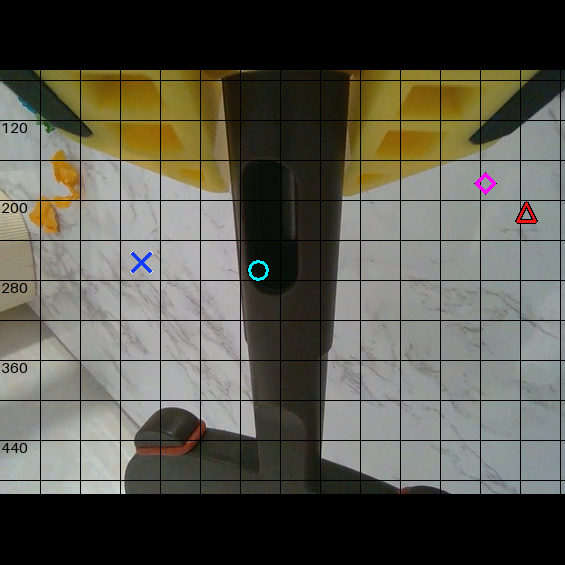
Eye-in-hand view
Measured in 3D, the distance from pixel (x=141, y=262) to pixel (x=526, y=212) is 14.1 inches.
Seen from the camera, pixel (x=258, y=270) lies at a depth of 3.2 inches.
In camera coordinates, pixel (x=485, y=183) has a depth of 7.1 inches.
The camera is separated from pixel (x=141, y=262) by 15.4 inches.
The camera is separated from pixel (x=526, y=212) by 6.8 inches.
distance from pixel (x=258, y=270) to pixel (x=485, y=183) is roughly 6.2 inches
